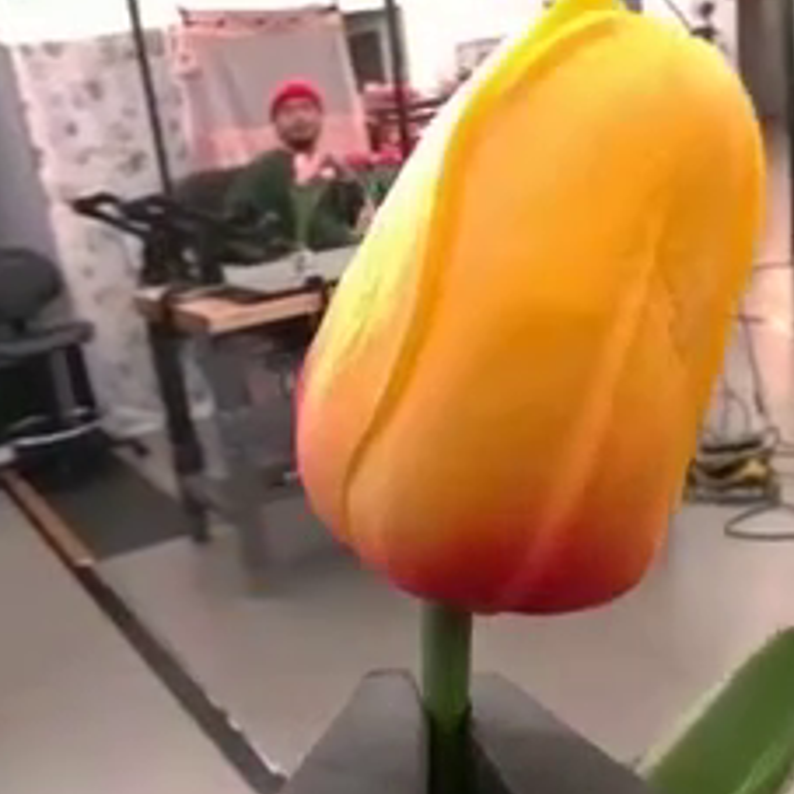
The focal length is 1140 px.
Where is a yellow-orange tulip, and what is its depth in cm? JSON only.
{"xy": [529, 320], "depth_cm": 8.2}
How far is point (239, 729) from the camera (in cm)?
266.3
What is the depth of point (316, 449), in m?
0.09
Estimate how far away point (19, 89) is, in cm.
498.1
